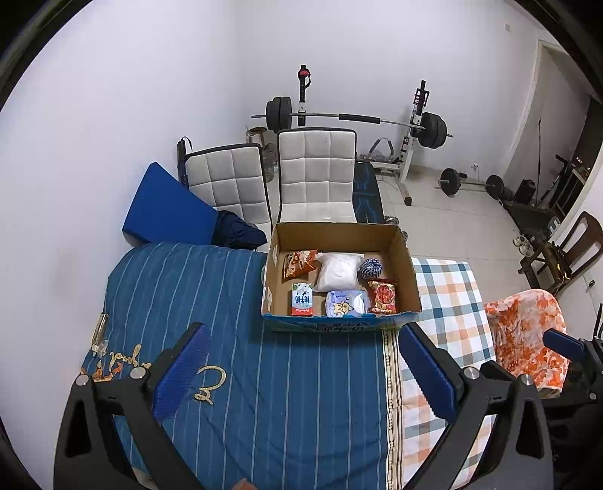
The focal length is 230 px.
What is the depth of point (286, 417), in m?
0.398
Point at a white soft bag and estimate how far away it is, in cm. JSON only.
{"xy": [337, 269], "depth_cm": 56.2}
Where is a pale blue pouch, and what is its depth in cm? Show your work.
Location: (345, 303)
Edges: (324, 304), (367, 303)
Span in pixels = √((367 - 324)² + (304 - 303)²) = 43 px
True span ≈ 10.0 cm
Distance from the camera = focal length × true span / span in pixels = 230 × 10.0 / 43 = 53.5 cm
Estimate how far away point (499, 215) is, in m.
1.897
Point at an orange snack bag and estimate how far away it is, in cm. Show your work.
Location: (297, 262)
Edges: (283, 268), (316, 258)
Span in pixels = √((316 - 283)² + (268 - 258)²) = 34 px
True span ≈ 8.9 cm
Distance from the camera = focal length × true span / span in pixels = 230 × 8.9 / 34 = 60.2 cm
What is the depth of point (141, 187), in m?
0.653
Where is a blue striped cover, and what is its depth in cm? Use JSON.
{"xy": [264, 377], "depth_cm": 45.4}
